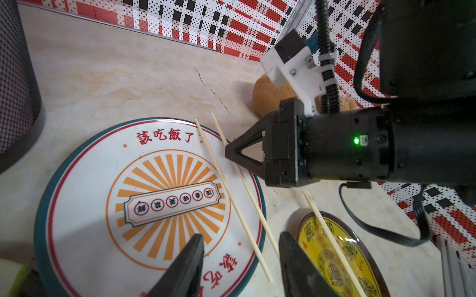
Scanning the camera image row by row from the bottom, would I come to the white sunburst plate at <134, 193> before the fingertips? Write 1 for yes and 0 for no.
0

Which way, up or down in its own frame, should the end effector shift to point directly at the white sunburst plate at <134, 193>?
down

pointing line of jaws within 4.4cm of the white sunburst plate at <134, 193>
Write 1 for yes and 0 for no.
0

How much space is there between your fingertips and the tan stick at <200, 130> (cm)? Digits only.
17

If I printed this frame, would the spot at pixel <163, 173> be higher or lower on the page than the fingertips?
higher

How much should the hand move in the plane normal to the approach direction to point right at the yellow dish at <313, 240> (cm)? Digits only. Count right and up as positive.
[10, -13]

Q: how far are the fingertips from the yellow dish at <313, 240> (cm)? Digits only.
19

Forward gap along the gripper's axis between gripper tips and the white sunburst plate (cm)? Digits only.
7

